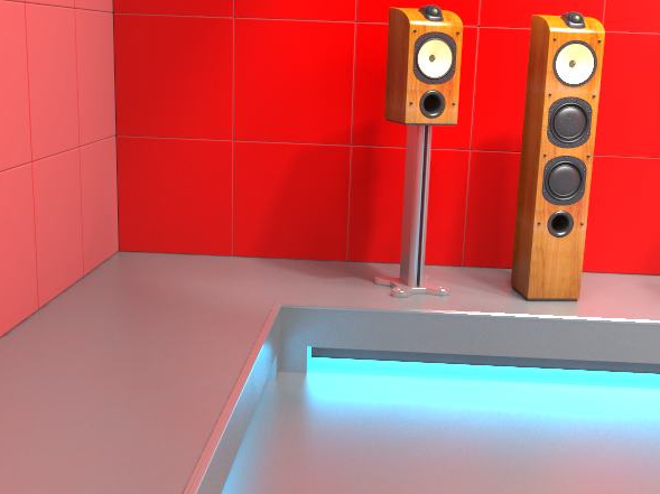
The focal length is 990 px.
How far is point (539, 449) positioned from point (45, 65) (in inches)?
80.5

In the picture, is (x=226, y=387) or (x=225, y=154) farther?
(x=225, y=154)

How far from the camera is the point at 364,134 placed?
420 cm

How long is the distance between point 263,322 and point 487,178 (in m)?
1.36

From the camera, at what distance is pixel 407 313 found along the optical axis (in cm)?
352

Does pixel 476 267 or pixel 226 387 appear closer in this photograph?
pixel 226 387

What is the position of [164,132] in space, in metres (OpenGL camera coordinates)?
(-0.70, 0.48, -4.25)

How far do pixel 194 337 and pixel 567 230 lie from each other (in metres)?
1.46

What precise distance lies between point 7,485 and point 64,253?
1685mm

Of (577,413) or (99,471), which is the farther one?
(577,413)

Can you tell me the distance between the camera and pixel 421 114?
11.8 ft

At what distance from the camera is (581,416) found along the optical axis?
324cm

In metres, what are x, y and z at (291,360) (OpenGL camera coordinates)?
(-0.14, -0.41, -3.58)

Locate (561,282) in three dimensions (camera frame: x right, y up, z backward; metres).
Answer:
(0.87, -0.14, -3.71)

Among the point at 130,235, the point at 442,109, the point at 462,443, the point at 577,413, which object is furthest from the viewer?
the point at 130,235

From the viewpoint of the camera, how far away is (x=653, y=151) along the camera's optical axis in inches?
163

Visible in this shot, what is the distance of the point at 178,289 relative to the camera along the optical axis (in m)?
3.73

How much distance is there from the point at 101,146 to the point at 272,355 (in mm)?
1269

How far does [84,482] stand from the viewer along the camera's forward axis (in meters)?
2.08

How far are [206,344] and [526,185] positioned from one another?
4.67ft

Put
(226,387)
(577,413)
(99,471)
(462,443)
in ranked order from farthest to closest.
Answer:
1. (577,413)
2. (462,443)
3. (226,387)
4. (99,471)

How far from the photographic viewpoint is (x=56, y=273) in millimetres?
3561

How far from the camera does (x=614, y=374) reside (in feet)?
12.1
